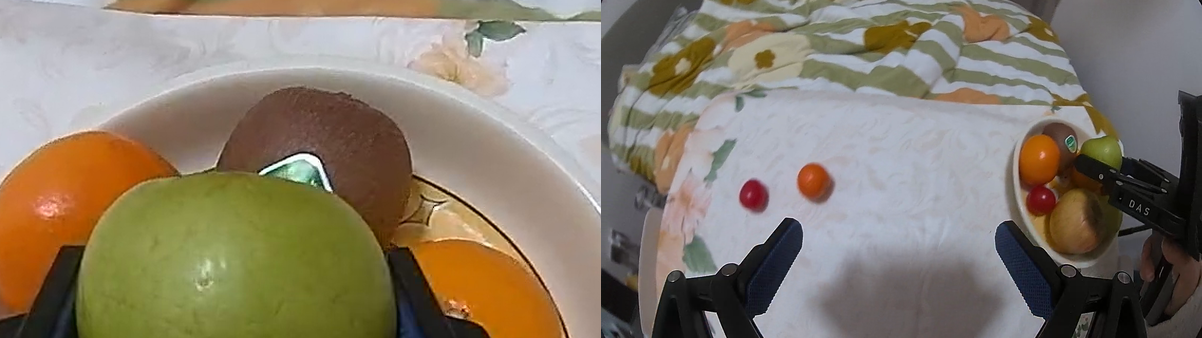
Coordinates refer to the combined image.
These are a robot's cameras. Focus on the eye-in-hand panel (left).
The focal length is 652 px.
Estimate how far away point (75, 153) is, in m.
0.161
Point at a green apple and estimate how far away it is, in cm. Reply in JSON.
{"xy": [236, 316], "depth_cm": 8.3}
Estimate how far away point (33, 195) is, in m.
0.155
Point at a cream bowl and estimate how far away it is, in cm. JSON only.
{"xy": [600, 226], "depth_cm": 14.6}
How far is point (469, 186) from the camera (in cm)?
17.8
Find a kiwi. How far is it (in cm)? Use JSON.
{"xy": [325, 147], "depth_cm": 15.8}
